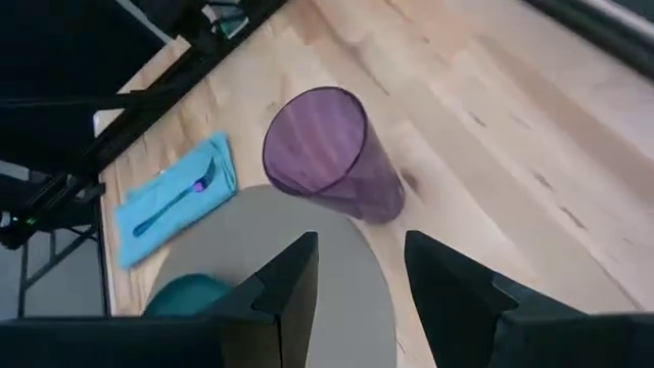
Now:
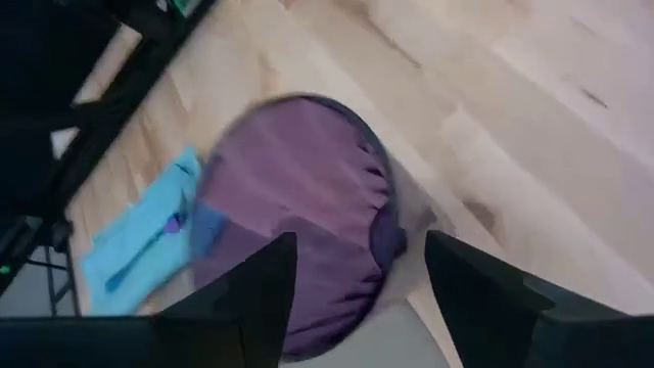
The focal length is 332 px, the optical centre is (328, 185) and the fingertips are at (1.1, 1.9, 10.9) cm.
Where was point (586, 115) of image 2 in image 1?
[476, 133]
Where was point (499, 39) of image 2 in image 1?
[434, 82]
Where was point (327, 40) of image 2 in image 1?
[331, 70]
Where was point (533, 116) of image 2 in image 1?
[447, 128]
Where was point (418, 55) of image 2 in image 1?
[388, 87]
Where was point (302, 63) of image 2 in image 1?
[312, 83]
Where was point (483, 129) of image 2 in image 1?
[420, 132]
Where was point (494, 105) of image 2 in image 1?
[427, 119]
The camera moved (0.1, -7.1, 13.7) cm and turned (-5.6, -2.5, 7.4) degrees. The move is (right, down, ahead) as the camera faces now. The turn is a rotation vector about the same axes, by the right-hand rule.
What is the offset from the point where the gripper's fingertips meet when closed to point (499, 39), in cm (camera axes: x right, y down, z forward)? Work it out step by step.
Same point in image 1: (434, 82)
Lens distortion: small
With the camera's turn undone = (434, 82) rotated by (5.6, 2.5, -7.4) degrees = (437, 29)
Parallax in x = 437 - 499 = -62 px
Pixels from centre = 437 - 328 = 109 px
Depth = (focal length · move right - pixels from centre · move ahead) / parallax = (332 · 0.1 - 109 · 13.7) / (-62) = (33.2 - 1493.3) / (-62) = -1460.1 / (-62) = 23.5 cm
Right of the camera ≈ 12.2 cm
Down from the camera ≈ -10.5 cm
From the fingertips = (right, down, depth) - fingertips = (12.2, -10.5, 23.5) - (1.1, 1.9, 10.9) = (11.1, -12.4, 12.6) cm
Is that point where the fingertips would close? no
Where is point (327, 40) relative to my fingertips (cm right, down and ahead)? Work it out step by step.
Same point in image 1: (331, 70)
Lens distortion: small
With the camera's turn undone = (331, 70) rotated by (5.6, 2.5, -7.4) degrees = (328, 32)
Parallax in y = 32 - 40 = -8 px, too small to triangulate
Depth ≈ 32.4 cm
Right of the camera = (x - centre x) · depth / focal length = (327 - 328) · 32.4 / 332 = -0.1 cm
Down from the camera = (y - centre y) · depth / focal length = (40 - 185) · 32.4 / 332 = -14.2 cm
From the fingertips = (right, down, depth) - fingertips = (-0.1, -14.2, 32.4) - (1.1, 1.9, 10.9) = (-1.2, -16.1, 21.5) cm
Is that point where the fingertips would close? no
